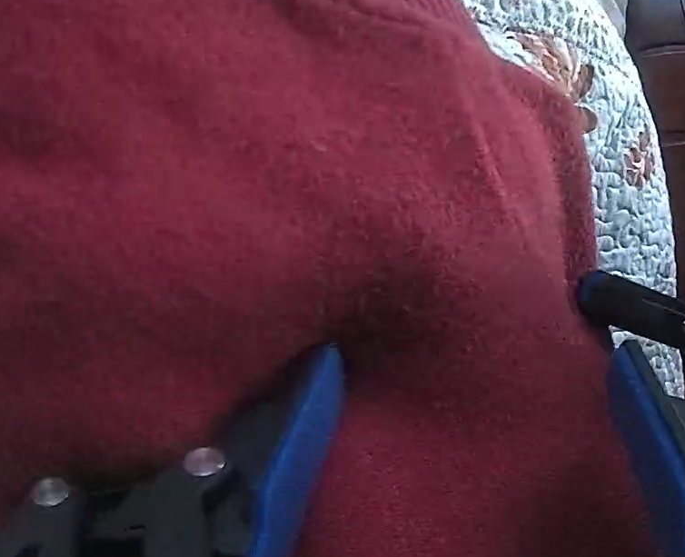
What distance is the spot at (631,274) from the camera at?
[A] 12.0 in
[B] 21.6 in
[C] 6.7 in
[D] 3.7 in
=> B
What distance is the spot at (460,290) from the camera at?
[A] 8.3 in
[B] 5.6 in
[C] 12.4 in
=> B
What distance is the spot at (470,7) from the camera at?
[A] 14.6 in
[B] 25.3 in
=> A
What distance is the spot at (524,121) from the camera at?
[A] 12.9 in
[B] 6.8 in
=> B
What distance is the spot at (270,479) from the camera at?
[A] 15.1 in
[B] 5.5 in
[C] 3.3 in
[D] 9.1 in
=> C
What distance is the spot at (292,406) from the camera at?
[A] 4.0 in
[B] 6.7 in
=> A
